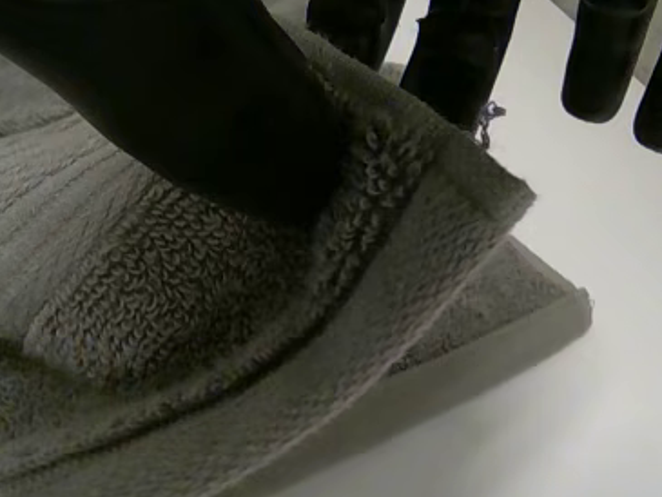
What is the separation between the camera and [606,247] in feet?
1.26

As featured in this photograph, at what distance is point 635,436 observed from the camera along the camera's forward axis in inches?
11.41

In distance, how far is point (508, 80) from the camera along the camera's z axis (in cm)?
48.9

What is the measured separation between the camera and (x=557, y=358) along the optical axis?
0.30m

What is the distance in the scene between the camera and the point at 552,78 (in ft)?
1.72

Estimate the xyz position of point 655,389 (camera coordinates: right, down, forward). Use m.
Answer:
(0.150, 0.065, 0.315)

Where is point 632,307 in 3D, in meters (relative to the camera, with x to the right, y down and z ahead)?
(0.154, 0.030, 0.353)

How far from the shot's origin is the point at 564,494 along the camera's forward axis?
257 millimetres

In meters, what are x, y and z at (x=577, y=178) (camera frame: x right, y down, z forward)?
(0.150, -0.042, 0.427)

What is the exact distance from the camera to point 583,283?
351 millimetres

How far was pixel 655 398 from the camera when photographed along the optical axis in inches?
12.24

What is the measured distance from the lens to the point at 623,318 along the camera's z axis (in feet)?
1.12
